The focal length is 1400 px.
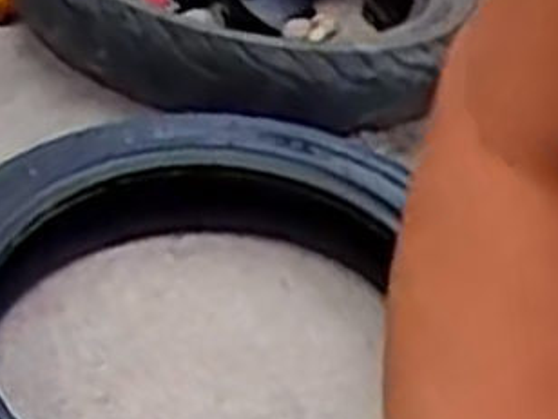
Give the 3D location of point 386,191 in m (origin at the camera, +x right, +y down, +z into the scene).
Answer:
(0.064, -0.010, 0.843)

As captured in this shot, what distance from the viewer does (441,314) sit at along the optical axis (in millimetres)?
394

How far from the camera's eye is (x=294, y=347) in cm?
80.8

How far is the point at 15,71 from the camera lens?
96.5cm

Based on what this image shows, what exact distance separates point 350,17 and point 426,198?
79.6 centimetres

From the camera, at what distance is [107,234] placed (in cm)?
83.2

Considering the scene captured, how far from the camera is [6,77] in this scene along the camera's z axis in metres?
0.958

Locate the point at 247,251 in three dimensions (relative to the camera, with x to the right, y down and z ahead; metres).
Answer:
(-0.019, 0.026, 0.859)

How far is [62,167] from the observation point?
2.625ft

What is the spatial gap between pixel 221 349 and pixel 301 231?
0.312 ft

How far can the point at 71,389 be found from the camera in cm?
76.5

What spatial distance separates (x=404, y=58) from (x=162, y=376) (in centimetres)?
30.1

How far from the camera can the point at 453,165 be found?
1.286ft

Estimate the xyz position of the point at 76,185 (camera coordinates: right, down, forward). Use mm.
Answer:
(-116, -14, 801)

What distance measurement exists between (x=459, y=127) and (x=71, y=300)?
18.49 inches

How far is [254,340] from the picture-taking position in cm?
81.3
